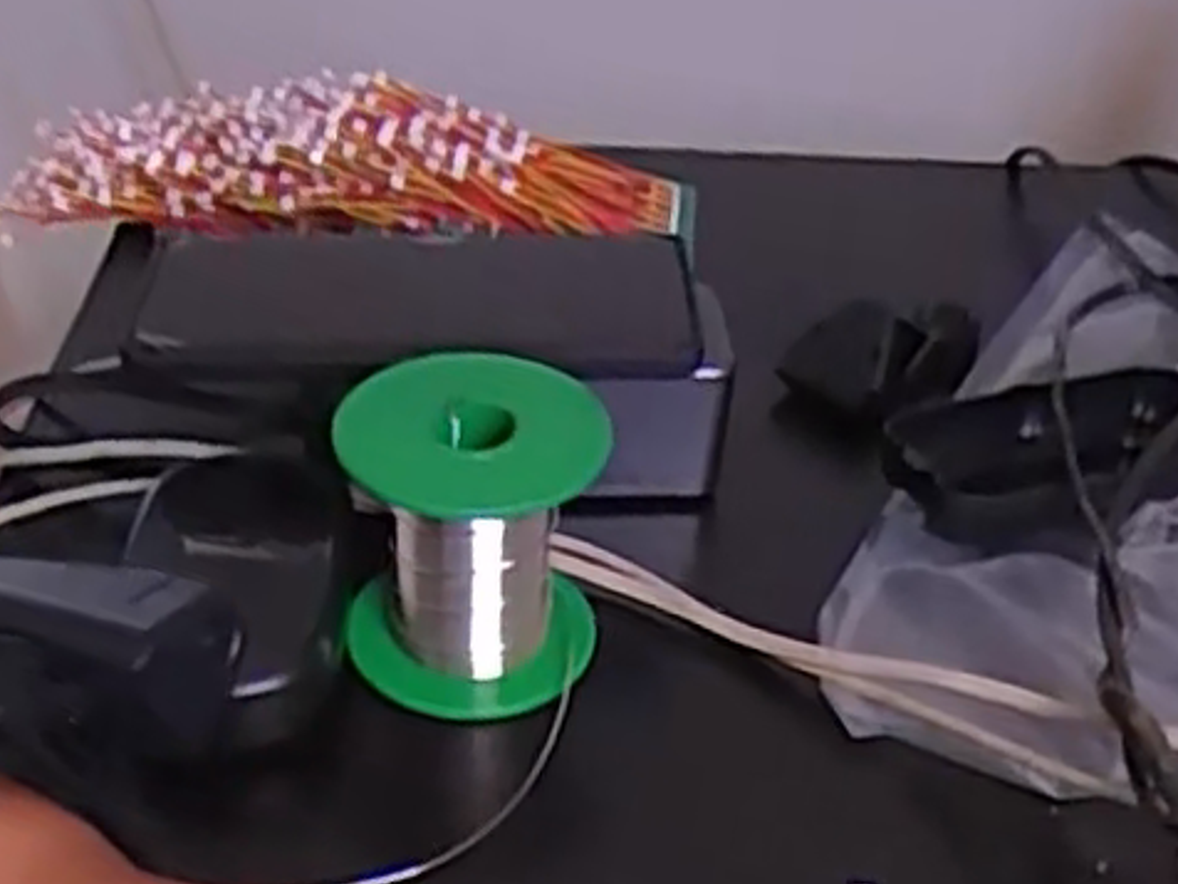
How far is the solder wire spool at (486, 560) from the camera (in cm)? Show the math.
Edges: (472, 350), (472, 723)
Actual size ≈ 9.8 cm
Size in pixels = 723 − 350 = 373 px
Focal length ≈ 1510 px
Depth = focal length × actual size ÷ size in pixels = 1510 × 9.8 ÷ 373 = 39.7 cm
